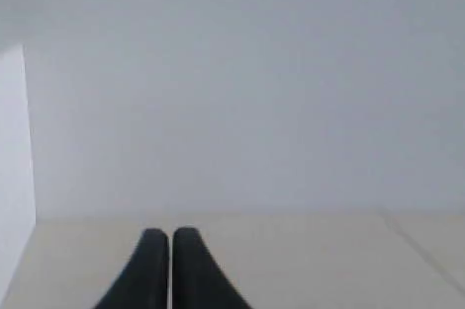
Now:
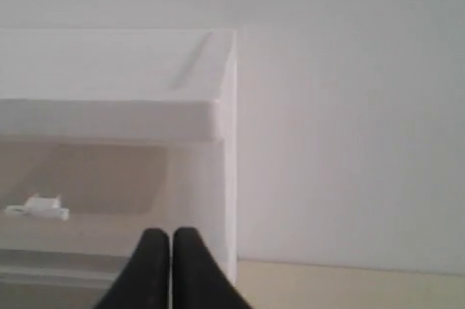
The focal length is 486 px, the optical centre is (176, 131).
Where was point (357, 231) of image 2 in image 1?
[117, 198]
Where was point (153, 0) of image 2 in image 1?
out of view
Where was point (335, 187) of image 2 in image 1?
[100, 167]
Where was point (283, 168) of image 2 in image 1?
[63, 156]
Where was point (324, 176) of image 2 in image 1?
[91, 160]
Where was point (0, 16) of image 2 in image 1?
out of view
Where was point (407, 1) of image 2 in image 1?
[129, 44]
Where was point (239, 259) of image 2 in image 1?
[38, 226]
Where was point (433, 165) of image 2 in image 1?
[159, 149]
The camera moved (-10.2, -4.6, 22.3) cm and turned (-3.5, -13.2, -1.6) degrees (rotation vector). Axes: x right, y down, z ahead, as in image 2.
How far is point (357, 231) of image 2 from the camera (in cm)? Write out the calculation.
In image 1: (117, 198)
Lens distortion: small
With the camera's turn undone = (117, 198) rotated by (3.5, 13.2, 1.6) degrees = (228, 168)
Parallax in x = 228 − 357 = -129 px
Pixels from centre = 228 − 176 = 52 px
Depth = (focal length × move right − pixels from centre × move ahead) ÷ parallax = (486 × (-10.2) − 52 × 22.3) ÷ (-129) = (-4957.2 − 1159.6) ÷ (-129) = -6116.8 ÷ (-129) = 47.4 cm
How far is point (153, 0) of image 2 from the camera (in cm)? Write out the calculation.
In image 1: out of view, so can't triangulate
Depth by eye ≈ 44.2 cm
